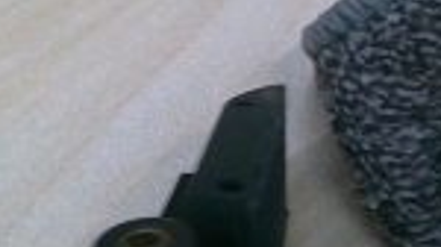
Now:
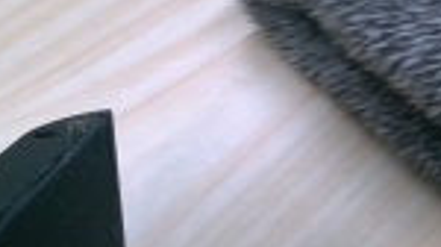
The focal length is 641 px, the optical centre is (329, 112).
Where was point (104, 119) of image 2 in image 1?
on the gripper
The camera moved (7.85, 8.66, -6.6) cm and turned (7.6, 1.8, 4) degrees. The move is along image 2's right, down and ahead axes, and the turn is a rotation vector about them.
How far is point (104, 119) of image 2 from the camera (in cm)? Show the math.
Same point in image 1: it moves with the camera, so can't triangulate
Estimated depth ≈ 9.1 cm
